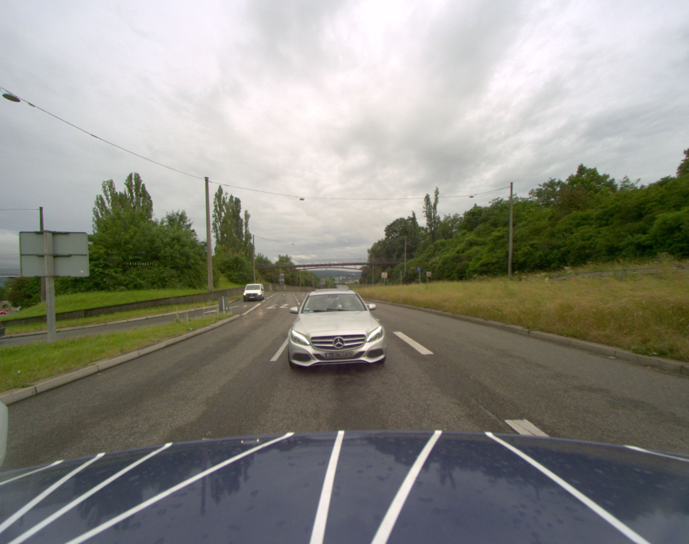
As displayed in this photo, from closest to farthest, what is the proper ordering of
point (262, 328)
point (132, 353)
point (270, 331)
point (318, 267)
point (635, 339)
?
point (635, 339) → point (132, 353) → point (270, 331) → point (262, 328) → point (318, 267)

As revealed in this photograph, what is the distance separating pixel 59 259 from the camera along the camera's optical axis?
9489 millimetres

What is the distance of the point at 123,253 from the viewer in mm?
26985

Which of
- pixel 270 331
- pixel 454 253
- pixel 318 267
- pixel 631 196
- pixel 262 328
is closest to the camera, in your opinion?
pixel 270 331

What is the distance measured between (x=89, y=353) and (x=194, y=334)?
298 cm

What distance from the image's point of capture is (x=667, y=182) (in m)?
29.3

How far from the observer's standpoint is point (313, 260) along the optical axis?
247ft

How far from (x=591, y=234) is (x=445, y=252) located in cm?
2925

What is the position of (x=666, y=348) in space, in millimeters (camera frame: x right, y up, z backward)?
(5695, -1365, -5065)

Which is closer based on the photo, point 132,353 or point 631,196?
point 132,353

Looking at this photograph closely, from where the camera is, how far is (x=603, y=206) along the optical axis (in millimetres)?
28524

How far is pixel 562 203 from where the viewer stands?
34.1m

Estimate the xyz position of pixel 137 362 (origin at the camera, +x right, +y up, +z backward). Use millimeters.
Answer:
(-4811, -2112, -6539)

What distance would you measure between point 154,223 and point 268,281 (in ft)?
151

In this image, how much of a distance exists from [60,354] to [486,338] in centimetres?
1117

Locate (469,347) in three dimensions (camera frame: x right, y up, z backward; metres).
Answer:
(3.09, -1.88, -7.04)

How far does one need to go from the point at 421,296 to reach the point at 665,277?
1061cm

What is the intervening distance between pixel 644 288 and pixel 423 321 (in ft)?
21.8

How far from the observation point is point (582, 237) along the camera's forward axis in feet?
89.0

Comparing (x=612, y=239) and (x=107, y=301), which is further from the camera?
(x=612, y=239)

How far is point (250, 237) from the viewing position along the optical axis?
72093 millimetres

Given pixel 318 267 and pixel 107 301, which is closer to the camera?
pixel 107 301

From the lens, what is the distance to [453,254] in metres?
48.2
